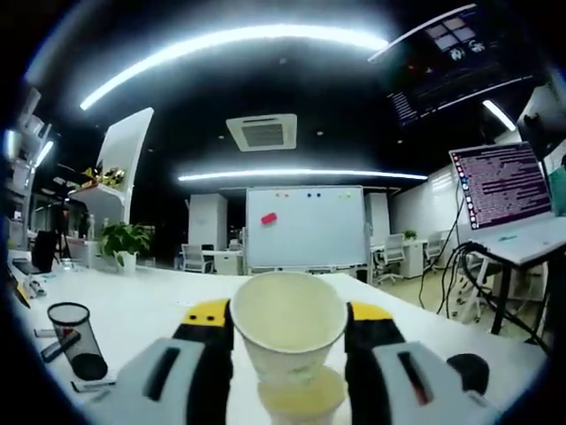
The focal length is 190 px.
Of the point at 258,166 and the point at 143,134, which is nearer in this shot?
the point at 143,134

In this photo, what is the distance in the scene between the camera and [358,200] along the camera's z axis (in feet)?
4.45

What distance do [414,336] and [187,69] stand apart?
2.58m

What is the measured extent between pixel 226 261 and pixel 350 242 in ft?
8.02

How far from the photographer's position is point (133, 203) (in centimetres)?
352.1

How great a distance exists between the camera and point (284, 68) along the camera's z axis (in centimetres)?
158.3

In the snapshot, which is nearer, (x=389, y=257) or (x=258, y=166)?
(x=389, y=257)

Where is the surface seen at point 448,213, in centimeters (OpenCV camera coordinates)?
(383.4, 3.1, 331.8)

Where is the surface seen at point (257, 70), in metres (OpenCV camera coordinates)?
(-0.363, -1.558, 1.584)

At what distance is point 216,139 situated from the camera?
2.82 m

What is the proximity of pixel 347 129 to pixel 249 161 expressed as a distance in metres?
2.06

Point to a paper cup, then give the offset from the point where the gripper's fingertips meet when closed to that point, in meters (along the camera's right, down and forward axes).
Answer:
[288, 339], offset (-0.013, 0.029, -0.025)

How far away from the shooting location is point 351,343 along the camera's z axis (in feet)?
0.22

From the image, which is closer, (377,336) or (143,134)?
(377,336)

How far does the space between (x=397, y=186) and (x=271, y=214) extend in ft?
17.73

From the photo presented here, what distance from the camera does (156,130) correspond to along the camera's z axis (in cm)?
224.7

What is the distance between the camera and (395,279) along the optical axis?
3445 mm

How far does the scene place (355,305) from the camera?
9.2cm

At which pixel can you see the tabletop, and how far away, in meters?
(159, 310), 0.391 meters
